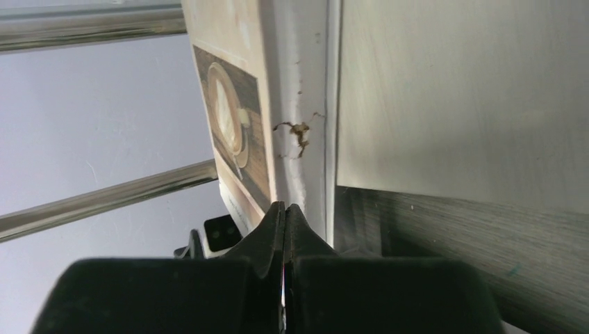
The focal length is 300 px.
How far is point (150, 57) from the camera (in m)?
0.658
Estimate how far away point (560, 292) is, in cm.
14.8
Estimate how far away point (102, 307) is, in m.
0.030
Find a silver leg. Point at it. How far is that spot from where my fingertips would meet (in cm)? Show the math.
Where the fingertips would meet: at (284, 207), depth ≈ 14.9 cm
Silver leg: at (21, 223), depth ≈ 25.7 cm
Ahead = object depth - fingertip depth = 25.7 - 14.9 = 10.8 cm
Right of the fingertips ≈ -23.0 cm
Down from the fingertips ≈ 2.7 cm
Total distance = √(ahead² + right² + down²) = √(10.8² + (-23.0)² + 2.7²) = 25.6 cm
